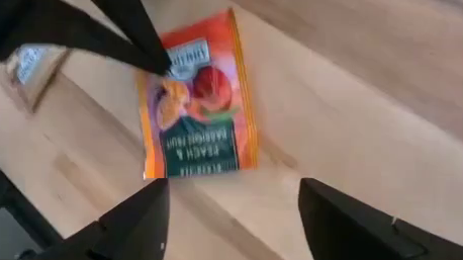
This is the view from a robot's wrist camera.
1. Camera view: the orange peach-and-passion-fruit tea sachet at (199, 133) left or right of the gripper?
Left
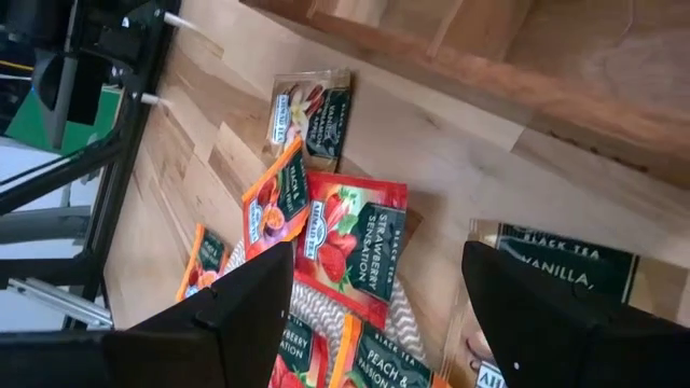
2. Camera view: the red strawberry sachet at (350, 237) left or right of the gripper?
Left
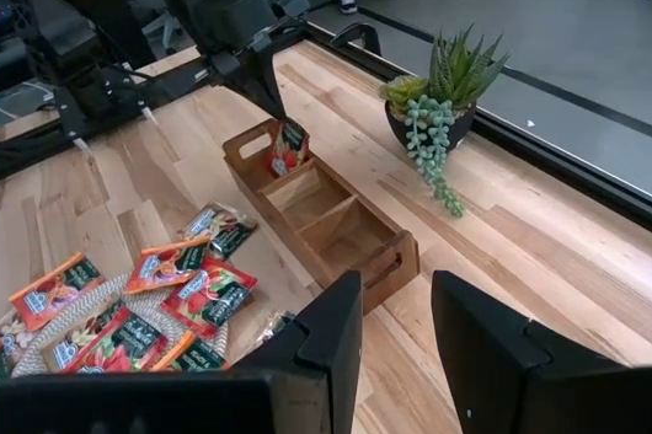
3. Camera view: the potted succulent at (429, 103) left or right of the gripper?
Right
